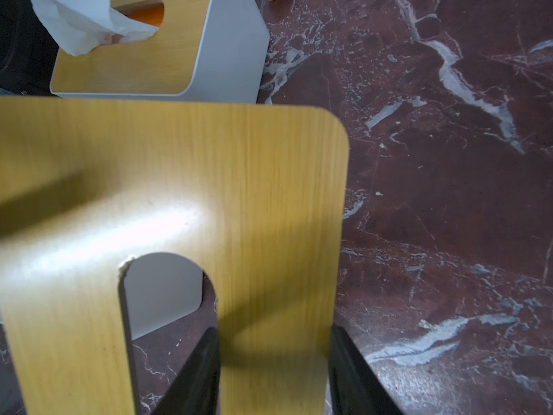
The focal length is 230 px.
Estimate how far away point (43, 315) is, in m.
0.087
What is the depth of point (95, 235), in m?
0.080
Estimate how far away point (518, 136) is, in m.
0.171
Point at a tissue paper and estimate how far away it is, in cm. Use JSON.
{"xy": [83, 32], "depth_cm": 20.9}
